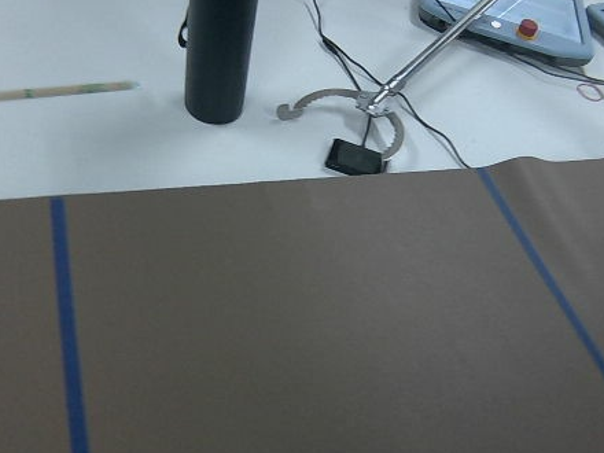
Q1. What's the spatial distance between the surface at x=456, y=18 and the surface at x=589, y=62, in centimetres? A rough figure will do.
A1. ~25 centimetres.

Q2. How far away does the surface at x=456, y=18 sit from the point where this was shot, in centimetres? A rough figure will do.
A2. ~99 centimetres.

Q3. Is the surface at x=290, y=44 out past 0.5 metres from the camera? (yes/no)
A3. Yes.

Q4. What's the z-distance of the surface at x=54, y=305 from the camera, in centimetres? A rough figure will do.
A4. ~46 centimetres.

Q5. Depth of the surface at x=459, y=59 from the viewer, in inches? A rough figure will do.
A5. ~38 inches.

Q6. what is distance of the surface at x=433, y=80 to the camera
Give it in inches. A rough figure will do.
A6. ~36 inches.

